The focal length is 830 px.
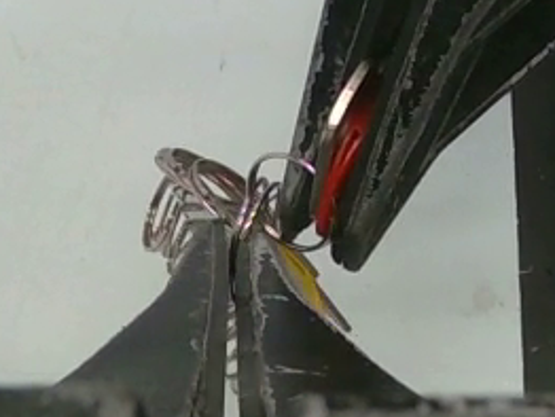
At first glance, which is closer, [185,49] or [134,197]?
[134,197]

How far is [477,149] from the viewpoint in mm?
430

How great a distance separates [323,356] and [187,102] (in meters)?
0.399

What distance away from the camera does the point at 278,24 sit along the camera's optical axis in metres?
0.497

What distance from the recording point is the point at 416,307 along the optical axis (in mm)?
391

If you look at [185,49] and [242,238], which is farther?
[185,49]

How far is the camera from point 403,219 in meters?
0.415

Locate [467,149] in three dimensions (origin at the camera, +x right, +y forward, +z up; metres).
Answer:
(0.097, 0.430, 0.031)

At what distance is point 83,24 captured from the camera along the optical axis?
1.730 ft

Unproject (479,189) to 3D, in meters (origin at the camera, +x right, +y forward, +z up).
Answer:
(0.100, 0.417, 0.010)

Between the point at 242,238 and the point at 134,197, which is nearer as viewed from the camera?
the point at 242,238

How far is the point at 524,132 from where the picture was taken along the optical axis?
0.438 metres

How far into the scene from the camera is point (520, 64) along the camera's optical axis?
0.158 meters

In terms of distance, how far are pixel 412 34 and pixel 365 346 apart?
0.274 metres

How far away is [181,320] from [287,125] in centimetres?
36.1

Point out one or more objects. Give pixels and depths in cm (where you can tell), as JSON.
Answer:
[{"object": "small yellow tag", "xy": [312, 278]}, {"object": "keyring", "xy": [191, 197]}, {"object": "red-headed key", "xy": [339, 161], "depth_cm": 13.3}]

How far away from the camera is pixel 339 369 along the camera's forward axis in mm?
87
